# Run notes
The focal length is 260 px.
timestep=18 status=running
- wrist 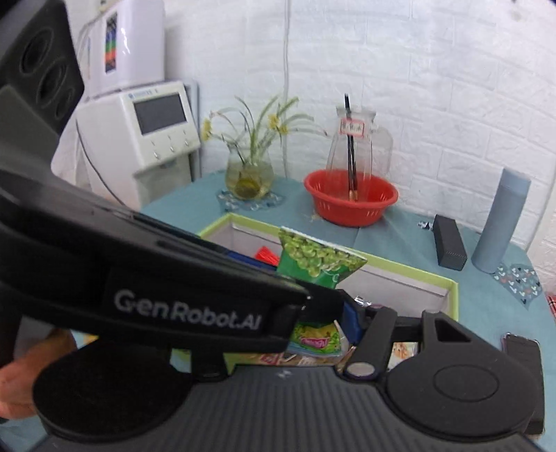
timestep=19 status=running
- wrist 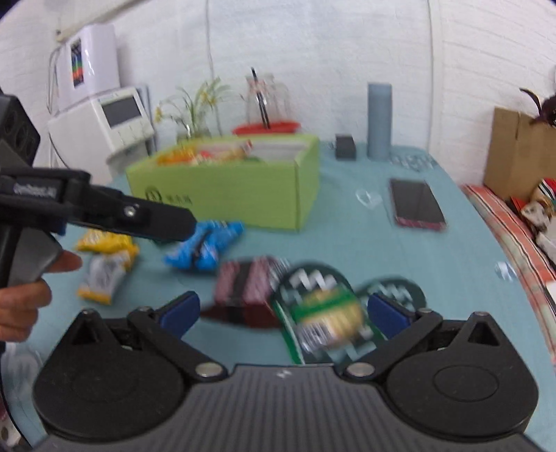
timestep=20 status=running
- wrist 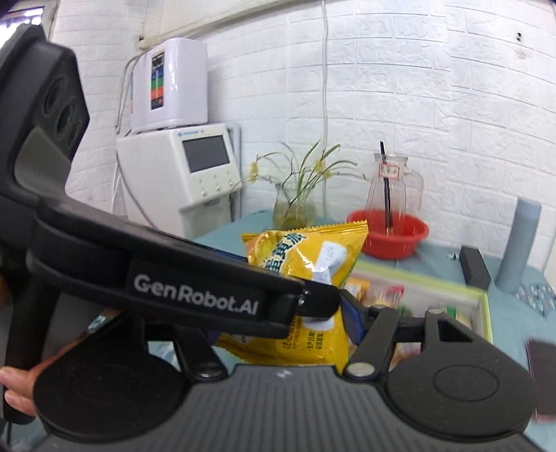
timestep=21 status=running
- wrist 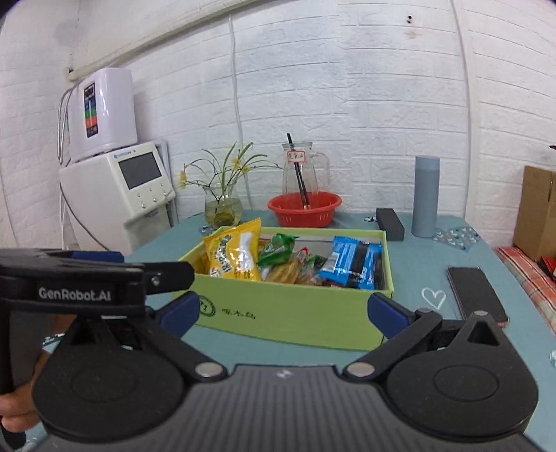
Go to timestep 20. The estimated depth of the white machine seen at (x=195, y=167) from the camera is 0.675 m.
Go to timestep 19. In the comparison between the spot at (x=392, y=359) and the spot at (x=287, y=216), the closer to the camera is the spot at (x=392, y=359).
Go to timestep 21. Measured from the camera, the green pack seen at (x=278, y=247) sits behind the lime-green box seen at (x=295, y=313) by 0.053 m.
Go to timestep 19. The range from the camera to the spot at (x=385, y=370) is 0.056 m.
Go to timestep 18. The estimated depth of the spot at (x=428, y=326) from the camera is 0.076 m.
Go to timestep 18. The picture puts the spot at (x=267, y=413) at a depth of 0.042 m.
